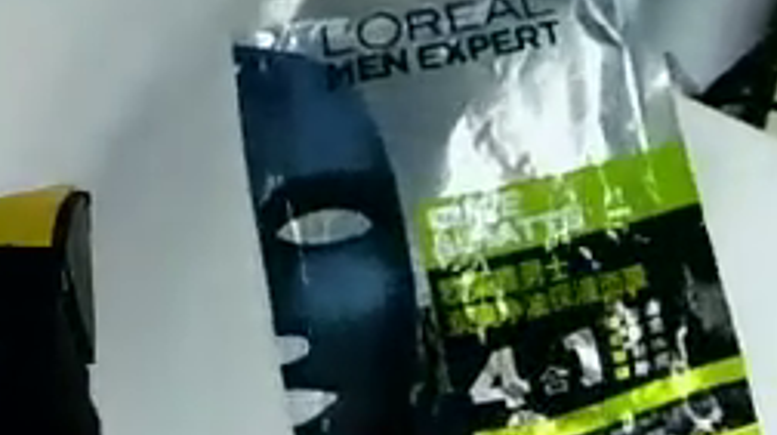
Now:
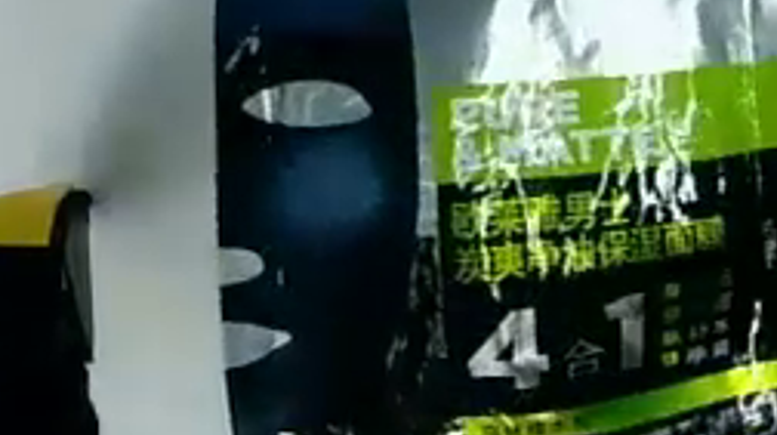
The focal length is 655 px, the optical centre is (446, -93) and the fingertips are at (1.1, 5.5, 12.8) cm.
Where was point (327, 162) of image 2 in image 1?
[344, 264]
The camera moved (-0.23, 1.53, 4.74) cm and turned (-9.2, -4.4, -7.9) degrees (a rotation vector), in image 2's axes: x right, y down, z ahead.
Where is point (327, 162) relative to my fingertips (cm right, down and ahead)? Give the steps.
Same point in image 1: (344, 264)
Lens distortion: too large to triangulate
Depth ≈ 11.1 cm
Right of the camera ≈ -2.2 cm
Down from the camera ≈ 4.6 cm
From the fingertips = (right, down, depth) − fingertips = (-2.2, 4.6, 11.1) − (1.1, 5.5, 12.8) = (-3.3, -0.9, -1.7) cm
Would the fingertips close on that exact spot? maybe
